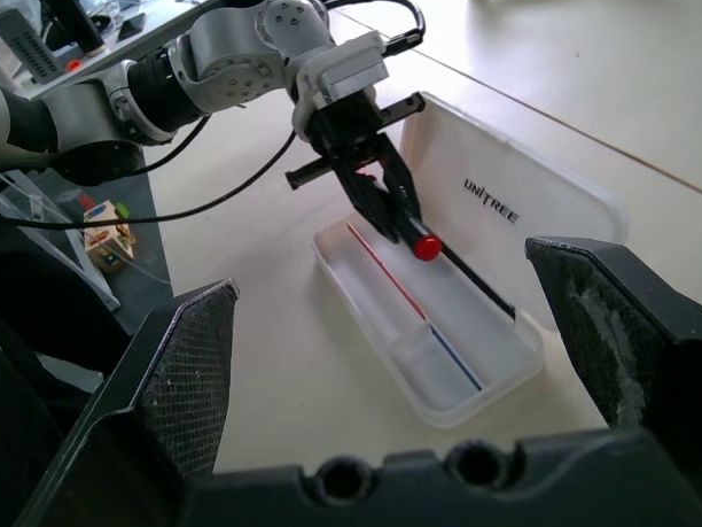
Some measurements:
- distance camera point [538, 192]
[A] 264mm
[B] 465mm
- [A] 264mm
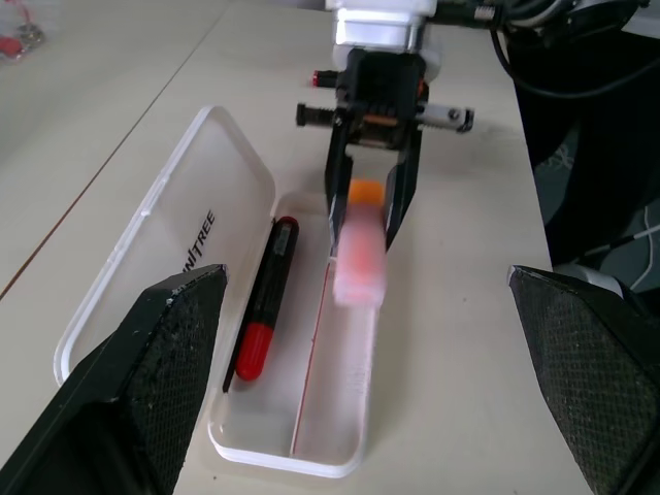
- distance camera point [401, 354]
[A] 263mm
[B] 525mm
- [A] 263mm
